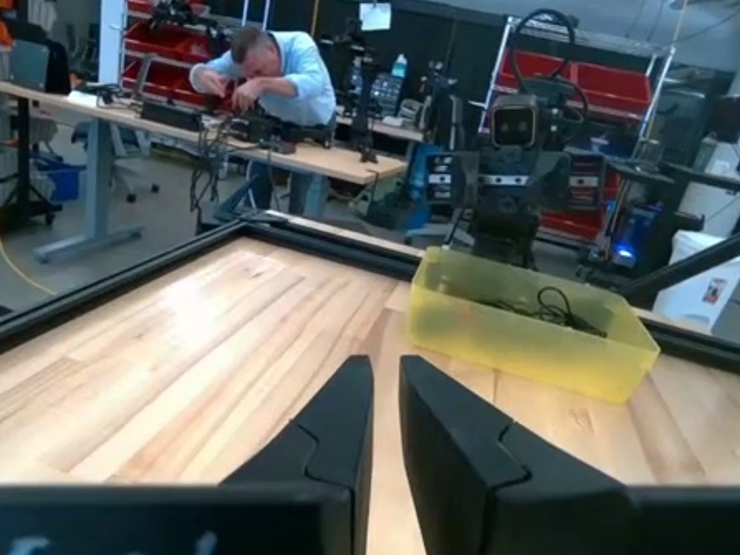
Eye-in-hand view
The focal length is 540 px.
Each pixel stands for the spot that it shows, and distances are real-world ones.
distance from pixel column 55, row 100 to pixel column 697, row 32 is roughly 4.3 meters
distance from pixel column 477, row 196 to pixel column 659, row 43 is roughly 4.6 meters
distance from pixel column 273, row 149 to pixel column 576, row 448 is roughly 1.9 meters
